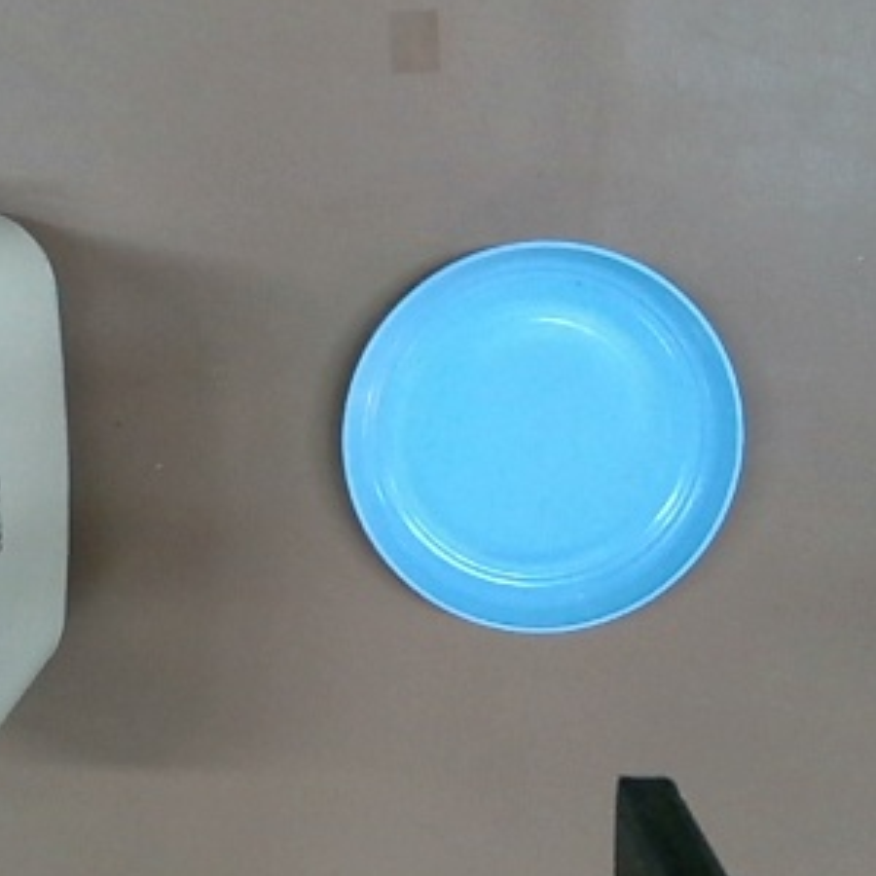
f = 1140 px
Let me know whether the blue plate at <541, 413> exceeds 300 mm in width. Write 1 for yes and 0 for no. 0
